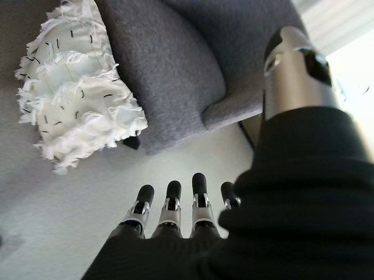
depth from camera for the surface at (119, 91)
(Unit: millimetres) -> 464
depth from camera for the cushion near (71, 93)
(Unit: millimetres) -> 442
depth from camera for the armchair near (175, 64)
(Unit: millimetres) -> 598
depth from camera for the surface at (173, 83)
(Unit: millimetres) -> 564
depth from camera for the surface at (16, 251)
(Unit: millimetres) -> 475
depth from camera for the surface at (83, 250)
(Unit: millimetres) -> 581
